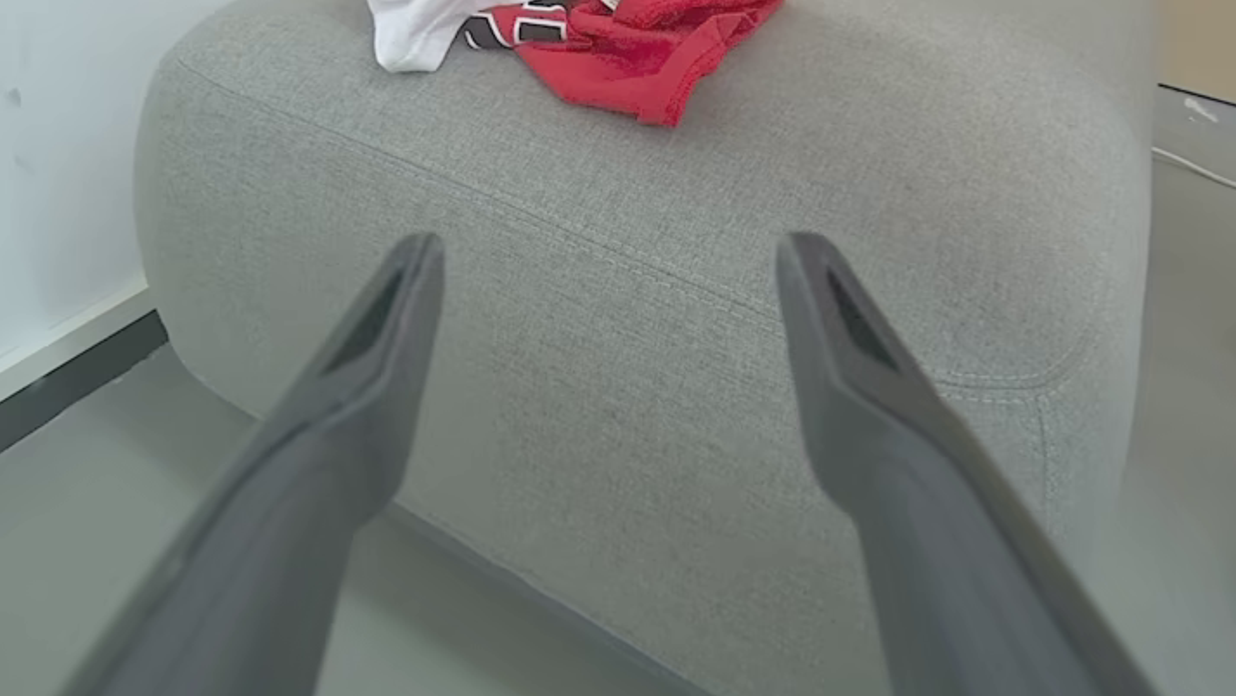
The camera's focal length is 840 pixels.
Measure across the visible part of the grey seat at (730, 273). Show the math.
Physical span ≈ 54.9 cm
Edges: (133, 169), (1139, 345)
Apparent span = sqrt((1139 - 133)^2 + (345 - 169)^2) = 1021 px
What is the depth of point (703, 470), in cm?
35.8
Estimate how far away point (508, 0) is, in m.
0.444
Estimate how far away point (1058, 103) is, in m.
0.476
